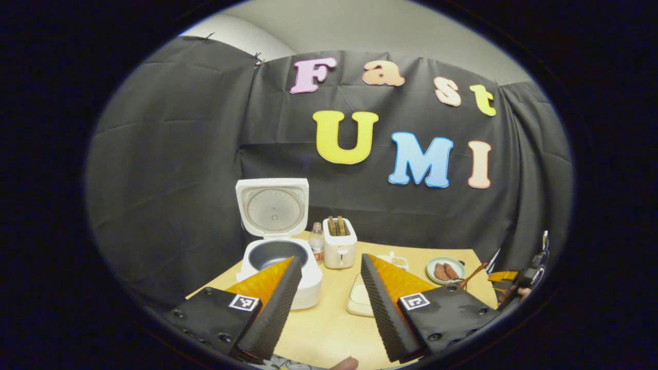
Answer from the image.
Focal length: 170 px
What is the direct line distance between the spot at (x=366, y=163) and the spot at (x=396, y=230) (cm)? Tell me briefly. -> Between the spot at (x=366, y=163) and the spot at (x=396, y=230), the distance is 48.2cm.
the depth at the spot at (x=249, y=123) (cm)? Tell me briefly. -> Relative to the camera, the spot at (x=249, y=123) sits at a depth of 101.1cm.
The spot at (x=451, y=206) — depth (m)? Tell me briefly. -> From the viewpoint of this photo, the spot at (x=451, y=206) is 0.766m away.
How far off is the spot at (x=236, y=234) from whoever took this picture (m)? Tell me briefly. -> Seen from the camera, the spot at (x=236, y=234) lies at a depth of 1.045m.
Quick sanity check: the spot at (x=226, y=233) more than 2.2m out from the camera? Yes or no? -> No
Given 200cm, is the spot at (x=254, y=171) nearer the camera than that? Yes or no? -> Yes
